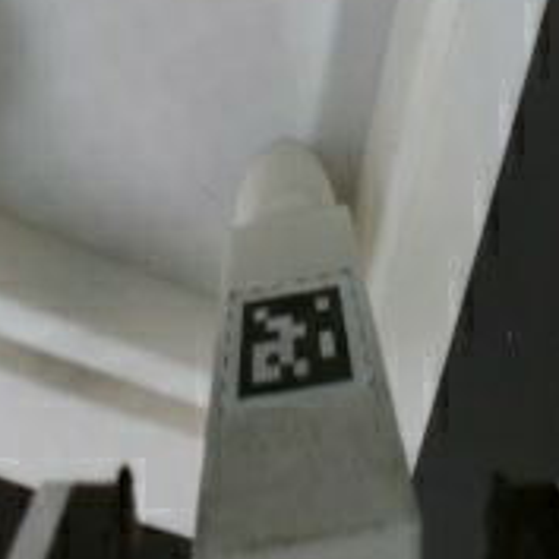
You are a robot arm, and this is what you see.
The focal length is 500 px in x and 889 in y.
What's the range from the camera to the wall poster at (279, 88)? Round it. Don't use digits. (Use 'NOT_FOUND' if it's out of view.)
NOT_FOUND
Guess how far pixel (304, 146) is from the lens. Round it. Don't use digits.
fifteen centimetres
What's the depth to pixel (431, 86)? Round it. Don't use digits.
twelve centimetres
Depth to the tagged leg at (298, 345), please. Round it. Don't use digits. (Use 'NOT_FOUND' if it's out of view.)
nine centimetres
